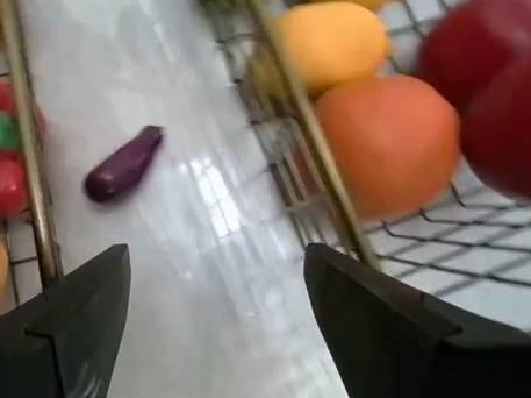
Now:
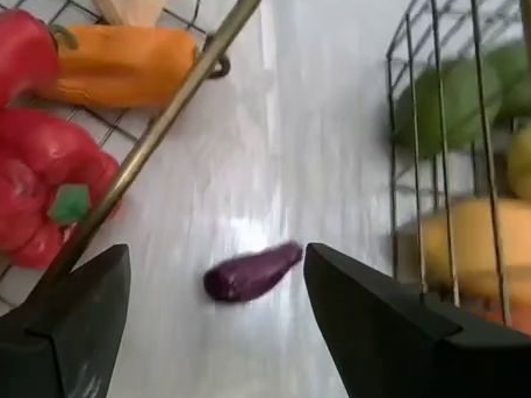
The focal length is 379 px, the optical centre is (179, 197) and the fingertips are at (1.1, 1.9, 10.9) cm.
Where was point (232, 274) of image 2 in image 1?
[108, 172]
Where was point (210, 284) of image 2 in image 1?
[94, 191]
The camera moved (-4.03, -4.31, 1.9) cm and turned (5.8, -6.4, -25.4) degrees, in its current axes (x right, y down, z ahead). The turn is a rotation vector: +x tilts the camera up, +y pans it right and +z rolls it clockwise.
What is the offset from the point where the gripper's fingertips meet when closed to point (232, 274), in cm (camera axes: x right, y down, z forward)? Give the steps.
Match in image 1: (108, 172)
Lens distortion: small
With the camera's turn undone = (108, 172) rotated by (-5.8, 6.4, 25.4) degrees = (159, 191)
Disparity in y = 191 - 274 = -83 px
Pixels from centre = 191 - 197 = -6 px
Depth = (focal length * move down - pixels from centre * move ahead) / disparity = (379 * (-4.31) - (-6) * 1.9) / (-83) = (-1633.49 - (-11.4)) / (-83) = -1622.09 / (-83) = 19.5 cm
Right of the camera = (x - centre x) * depth / focal length = (232 - 179) * 19.5 / 379 = 2.7 cm
Down from the camera = (y - centre y) * depth / focal length = (274 - 197) * 19.5 / 379 = 4.0 cm
Offset = (right, down, depth) - fingertips = (2.7, 4.0, 19.5) - (1.1, 1.9, 10.9) = (1.6, 2.1, 8.6) cm
Between the fingers? no
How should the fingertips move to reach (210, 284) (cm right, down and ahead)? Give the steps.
Match in image 1: (94, 191)
Lens distortion: small
With the camera's turn undone = (94, 191) rotated by (-5.8, 6.4, 25.4) degrees = (139, 202)
Disparity in y = 202 - 284 = -82 px
Pixels from centre = 202 - 197 = 5 px
Depth = (focal length * move down - pixels from centre * move ahead) / disparity = (379 * (-4.31) - 5 * 1.9) / (-82) = (-1633.49 - 9.5) / (-82) = -1642.99 / (-82) = 20.0 cm
Right of the camera = (x - centre x) * depth / focal length = (210 - 179) * 20.0 / 379 = 1.6 cm
Down from the camera = (y - centre y) * depth / focal length = (284 - 197) * 20.0 / 379 = 4.6 cm
Offset = (right, down, depth) - fingertips = (1.6, 4.6, 20.0) - (1.1, 1.9, 10.9) = (0.5, 2.7, 9.1) cm
Between the fingers? no
